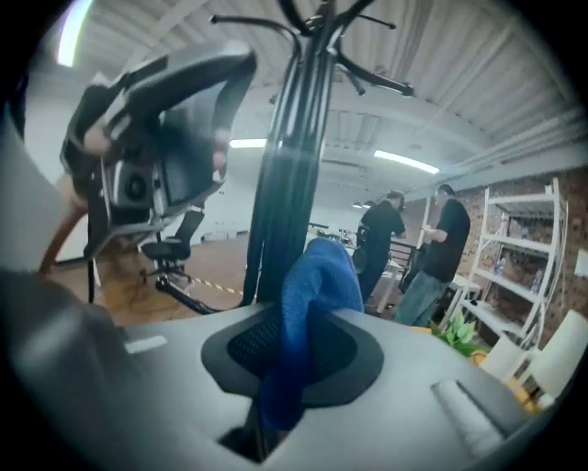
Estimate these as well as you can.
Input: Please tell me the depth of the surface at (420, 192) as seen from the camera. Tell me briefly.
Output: Roughly 309 centimetres from the viewpoint.
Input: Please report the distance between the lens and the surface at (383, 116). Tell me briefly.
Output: The camera is 128 centimetres from the surface at (383, 116).
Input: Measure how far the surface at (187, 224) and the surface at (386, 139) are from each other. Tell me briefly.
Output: 369 centimetres
